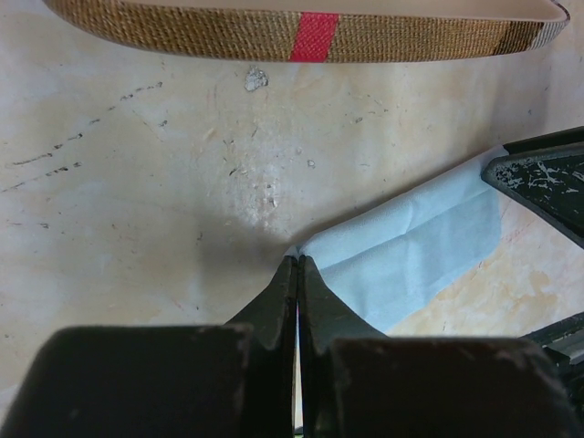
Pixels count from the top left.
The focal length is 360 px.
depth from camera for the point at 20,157 4.0 inches
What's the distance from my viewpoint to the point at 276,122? 5.3 inches
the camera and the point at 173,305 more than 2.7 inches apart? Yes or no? Yes
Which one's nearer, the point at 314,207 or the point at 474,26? The point at 474,26
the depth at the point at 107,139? 4.4 inches
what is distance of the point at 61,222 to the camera 4.4 inches
